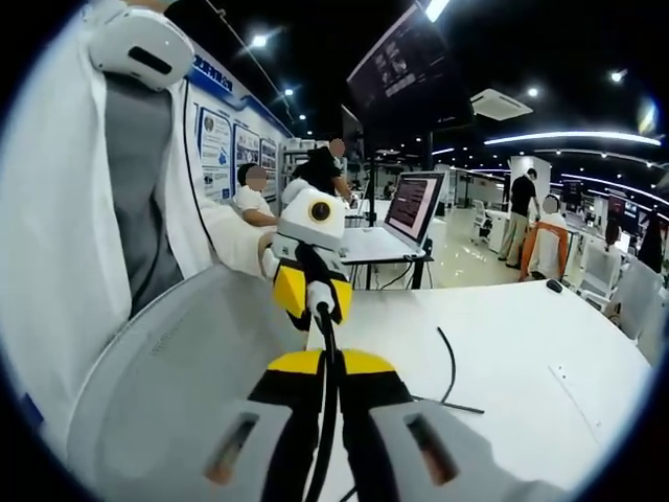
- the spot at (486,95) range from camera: 1.801 meters
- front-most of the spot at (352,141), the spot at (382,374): The spot at (382,374)
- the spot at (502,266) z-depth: 2.644 meters
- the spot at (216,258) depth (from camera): 0.313 meters
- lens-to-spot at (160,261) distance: 0.212 meters
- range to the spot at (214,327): 0.261 meters
